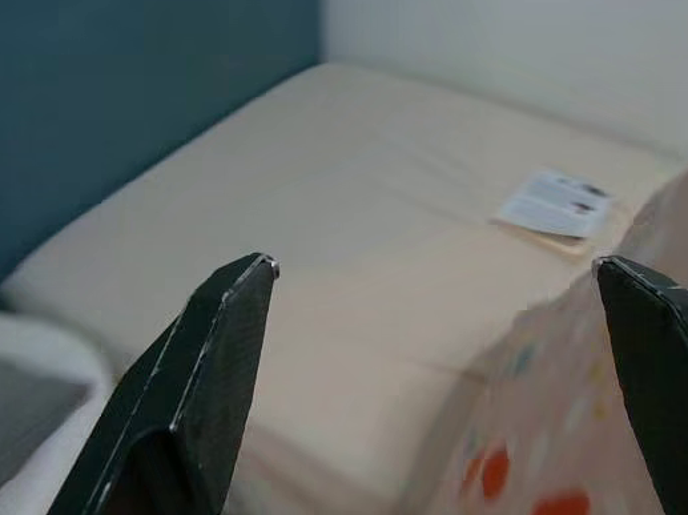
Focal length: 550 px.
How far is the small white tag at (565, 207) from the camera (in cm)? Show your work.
Physical size ≈ 14.5 cm
Opposite edges: (516, 192), (605, 219)
Size in pixels = √((605 - 516)² + (219 - 192)²) = 93 px
Depth = focal length × physical size / size in pixels = 550 × 14.5 / 93 = 85.8 cm
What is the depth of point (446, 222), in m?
0.831
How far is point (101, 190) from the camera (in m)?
0.827
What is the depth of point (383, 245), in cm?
78.8
